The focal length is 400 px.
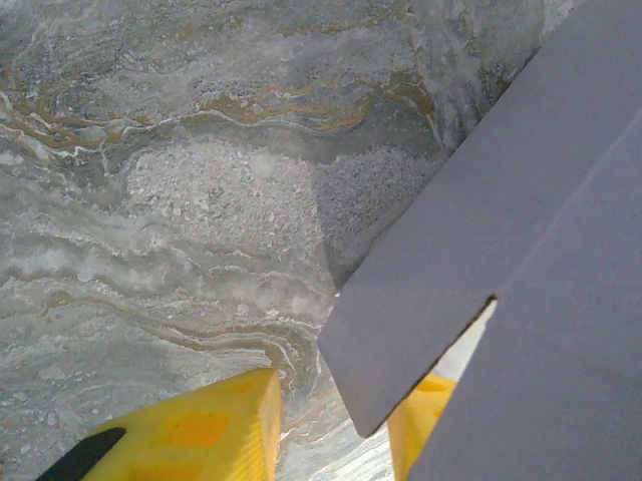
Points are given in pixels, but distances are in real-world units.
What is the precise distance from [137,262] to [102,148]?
56 mm

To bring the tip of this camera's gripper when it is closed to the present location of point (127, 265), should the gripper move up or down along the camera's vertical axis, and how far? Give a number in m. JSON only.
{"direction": "up", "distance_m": 0.024}

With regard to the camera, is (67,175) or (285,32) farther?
(285,32)

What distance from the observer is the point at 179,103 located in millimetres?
191

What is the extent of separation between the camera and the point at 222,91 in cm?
19.6

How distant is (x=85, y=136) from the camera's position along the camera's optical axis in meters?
0.182

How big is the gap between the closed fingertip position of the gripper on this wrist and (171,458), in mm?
43

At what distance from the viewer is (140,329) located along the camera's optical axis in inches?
7.38

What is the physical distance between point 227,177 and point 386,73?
4.11 inches

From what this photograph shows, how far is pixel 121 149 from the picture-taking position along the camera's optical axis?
0.608 ft

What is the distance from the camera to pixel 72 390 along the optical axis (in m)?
0.181

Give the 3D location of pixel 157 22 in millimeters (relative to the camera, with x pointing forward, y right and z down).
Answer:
(189, -81, -106)

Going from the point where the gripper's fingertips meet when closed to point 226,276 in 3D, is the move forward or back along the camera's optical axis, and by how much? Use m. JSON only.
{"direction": "forward", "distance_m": 0.104}

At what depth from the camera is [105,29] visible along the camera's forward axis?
18.3 centimetres

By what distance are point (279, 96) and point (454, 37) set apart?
110 mm

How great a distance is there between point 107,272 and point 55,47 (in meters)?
0.106

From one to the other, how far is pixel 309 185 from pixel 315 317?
69 mm

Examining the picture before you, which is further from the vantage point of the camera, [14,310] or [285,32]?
[285,32]

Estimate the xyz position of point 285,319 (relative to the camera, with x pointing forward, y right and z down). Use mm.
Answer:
(203, -21, 40)

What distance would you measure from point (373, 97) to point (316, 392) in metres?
0.161

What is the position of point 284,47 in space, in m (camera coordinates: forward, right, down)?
(0.203, -0.022, -0.100)

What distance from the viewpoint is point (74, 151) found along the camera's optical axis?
7.11 inches

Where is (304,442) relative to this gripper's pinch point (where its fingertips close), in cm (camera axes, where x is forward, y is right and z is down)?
(11.3, -1.3, 7.1)

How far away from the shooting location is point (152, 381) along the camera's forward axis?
0.619 ft

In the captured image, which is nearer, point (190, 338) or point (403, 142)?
point (190, 338)
